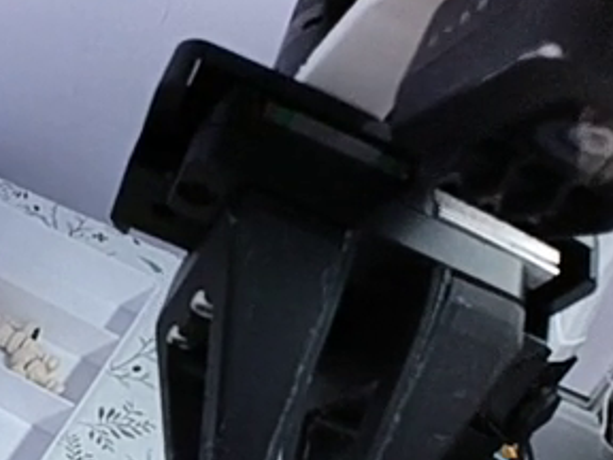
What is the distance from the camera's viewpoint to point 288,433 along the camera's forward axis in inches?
4.74

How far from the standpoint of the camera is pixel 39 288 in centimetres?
52.2

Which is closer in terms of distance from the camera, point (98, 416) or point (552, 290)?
point (552, 290)

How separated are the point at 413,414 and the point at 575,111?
0.224 ft

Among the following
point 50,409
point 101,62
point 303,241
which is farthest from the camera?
point 101,62

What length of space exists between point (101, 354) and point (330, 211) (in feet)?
1.279

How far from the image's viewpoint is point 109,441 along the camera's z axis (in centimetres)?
43.0

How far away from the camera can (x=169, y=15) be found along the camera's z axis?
2.061 feet

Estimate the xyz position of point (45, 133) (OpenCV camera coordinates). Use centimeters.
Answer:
(-25.3, -9.6, 67.4)

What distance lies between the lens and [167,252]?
2.190 ft

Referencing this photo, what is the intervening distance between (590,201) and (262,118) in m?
0.060

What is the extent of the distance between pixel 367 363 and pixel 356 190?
1.29 inches

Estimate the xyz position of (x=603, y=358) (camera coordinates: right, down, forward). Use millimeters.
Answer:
(333, 140, 758)

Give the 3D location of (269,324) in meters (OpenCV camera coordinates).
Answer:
(-0.006, 0.016, 0.121)

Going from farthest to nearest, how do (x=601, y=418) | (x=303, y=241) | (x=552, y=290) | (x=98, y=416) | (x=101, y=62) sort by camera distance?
(x=601, y=418), (x=101, y=62), (x=98, y=416), (x=552, y=290), (x=303, y=241)

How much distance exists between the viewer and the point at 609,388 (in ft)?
2.512

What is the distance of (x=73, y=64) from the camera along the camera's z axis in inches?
25.45

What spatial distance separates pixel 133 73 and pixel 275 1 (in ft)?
0.488

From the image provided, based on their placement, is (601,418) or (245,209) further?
(601,418)

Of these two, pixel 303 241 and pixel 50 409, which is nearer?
pixel 303 241

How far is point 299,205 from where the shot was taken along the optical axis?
0.128 meters

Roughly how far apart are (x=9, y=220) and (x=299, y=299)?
0.479m

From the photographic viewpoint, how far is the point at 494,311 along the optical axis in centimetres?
13.3
